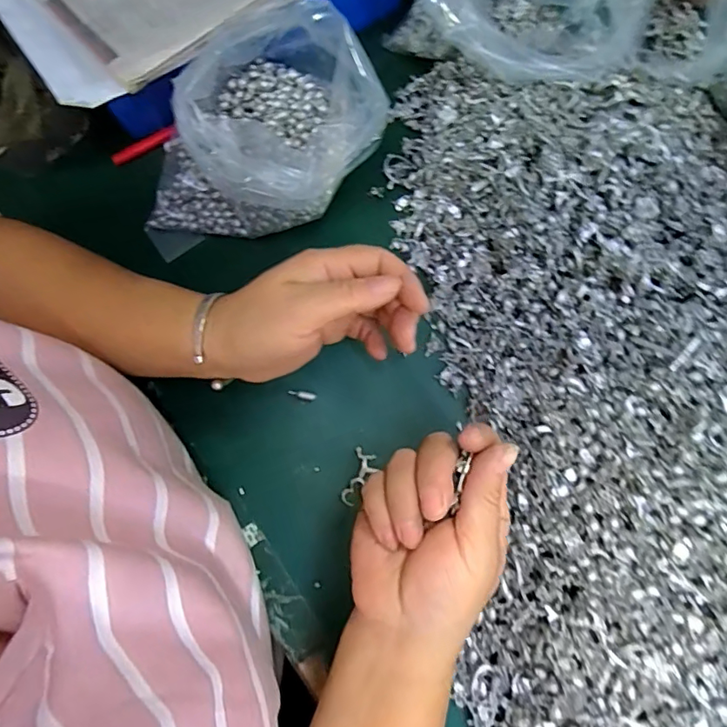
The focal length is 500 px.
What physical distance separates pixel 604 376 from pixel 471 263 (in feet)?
0.389

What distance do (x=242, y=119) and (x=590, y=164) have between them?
0.814 ft

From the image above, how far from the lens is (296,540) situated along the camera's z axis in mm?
356

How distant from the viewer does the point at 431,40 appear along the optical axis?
0.403 m

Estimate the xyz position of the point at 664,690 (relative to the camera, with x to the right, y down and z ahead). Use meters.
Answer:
(0.156, 0.166, 0.277)

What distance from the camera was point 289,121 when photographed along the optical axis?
353mm

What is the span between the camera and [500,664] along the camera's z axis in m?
0.327

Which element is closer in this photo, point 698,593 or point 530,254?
point 698,593

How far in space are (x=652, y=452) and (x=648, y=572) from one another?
64 mm

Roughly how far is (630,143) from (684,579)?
25.5 centimetres

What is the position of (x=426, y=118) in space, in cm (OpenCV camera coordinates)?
(5.4, -21.1, 40.2)

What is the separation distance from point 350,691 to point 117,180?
409mm

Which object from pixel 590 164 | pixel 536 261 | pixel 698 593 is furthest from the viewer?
pixel 536 261

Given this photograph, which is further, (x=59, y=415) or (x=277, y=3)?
(x=277, y=3)

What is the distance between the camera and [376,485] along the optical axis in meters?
0.277

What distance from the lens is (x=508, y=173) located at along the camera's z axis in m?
0.329

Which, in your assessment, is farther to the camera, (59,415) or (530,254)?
(530,254)

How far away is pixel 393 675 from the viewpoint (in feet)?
0.847

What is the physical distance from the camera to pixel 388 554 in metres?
0.274

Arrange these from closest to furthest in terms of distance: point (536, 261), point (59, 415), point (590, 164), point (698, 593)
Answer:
1. point (59, 415)
2. point (698, 593)
3. point (590, 164)
4. point (536, 261)

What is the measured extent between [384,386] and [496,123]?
20.9 cm

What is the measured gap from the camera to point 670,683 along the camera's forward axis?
276mm

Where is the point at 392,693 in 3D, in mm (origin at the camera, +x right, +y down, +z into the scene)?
(14, 153, 257)
